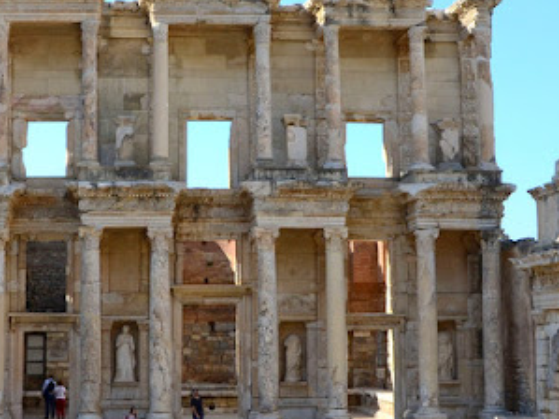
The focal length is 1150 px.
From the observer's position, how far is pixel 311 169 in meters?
27.7

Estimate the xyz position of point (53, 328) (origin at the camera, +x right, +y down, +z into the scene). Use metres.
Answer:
(-5.41, 2.83, 27.37)

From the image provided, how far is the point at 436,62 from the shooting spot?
29365mm

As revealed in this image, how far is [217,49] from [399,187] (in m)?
5.74

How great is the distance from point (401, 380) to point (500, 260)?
12.4 ft

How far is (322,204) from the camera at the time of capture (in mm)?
26907

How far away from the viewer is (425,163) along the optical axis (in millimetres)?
27616

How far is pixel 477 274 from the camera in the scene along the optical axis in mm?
28836

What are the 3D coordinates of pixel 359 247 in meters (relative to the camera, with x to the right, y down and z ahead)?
(2.60, 1.24, 37.56)

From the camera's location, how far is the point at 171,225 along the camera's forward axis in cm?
2651

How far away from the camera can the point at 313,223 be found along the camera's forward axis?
26886mm

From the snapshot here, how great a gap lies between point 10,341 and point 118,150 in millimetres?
5230

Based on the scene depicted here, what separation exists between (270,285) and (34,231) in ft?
19.2

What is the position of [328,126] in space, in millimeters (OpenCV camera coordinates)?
(1165, -2002, 27596)

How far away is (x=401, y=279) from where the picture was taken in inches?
1122

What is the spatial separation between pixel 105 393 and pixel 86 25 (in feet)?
28.8

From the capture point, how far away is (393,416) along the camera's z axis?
30.0m

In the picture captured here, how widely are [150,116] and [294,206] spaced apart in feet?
14.2
